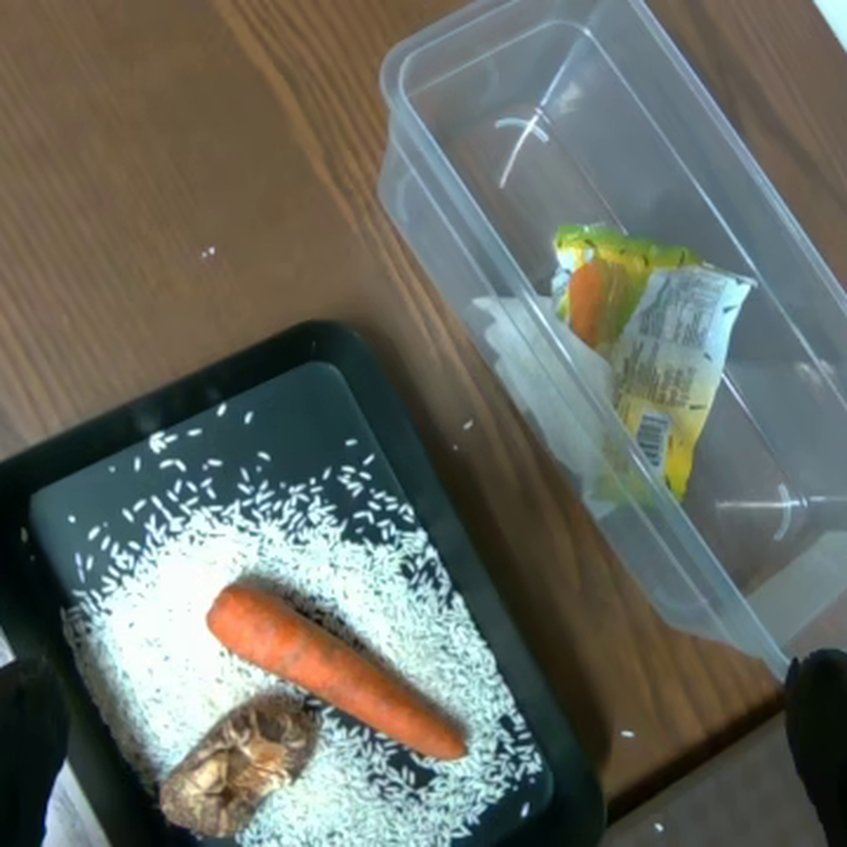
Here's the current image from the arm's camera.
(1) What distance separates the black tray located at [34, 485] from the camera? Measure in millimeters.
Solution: Around 340 mm.
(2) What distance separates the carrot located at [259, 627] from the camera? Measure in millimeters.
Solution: Around 332 mm.
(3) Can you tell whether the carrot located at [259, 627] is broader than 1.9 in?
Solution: Nope.
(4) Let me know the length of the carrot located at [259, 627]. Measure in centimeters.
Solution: Around 12.9 cm.
